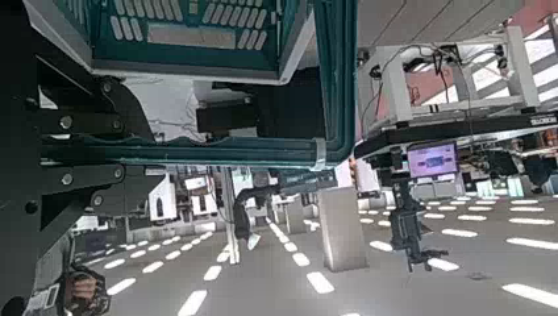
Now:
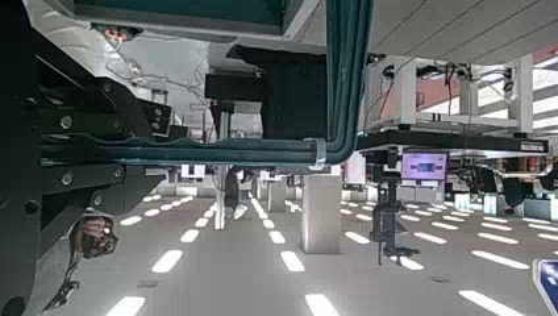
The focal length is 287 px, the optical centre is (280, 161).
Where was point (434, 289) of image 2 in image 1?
[475, 287]
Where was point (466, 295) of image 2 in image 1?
[511, 289]
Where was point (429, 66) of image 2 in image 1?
[415, 59]
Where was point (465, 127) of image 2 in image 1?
[466, 112]
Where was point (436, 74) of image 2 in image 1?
[424, 65]
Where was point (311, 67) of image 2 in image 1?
[300, 81]
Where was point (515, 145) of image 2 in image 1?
[524, 121]
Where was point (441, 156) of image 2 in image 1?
[448, 147]
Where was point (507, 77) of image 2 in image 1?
[499, 54]
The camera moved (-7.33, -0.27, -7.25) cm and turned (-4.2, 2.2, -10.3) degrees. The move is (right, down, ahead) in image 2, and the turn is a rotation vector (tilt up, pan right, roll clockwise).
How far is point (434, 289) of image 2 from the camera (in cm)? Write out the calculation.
Match in image 1: (475, 287)
Lens distortion: small
Corrected for the turn = (475, 287) rotated by (4.2, -2.2, 10.3) degrees = (431, 290)
Disparity in x = 431 - 434 = -3 px, too small to triangulate
Depth by eye ≈ 422.0 cm
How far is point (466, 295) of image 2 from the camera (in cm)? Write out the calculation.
Match in image 1: (511, 289)
Lens distortion: small
Corrected for the turn = (511, 289) rotated by (4.2, -2.2, 10.3) degrees = (463, 297)
Disparity in x = 463 - 466 = -3 px, too small to triangulate
Depth by eye ≈ 401.0 cm
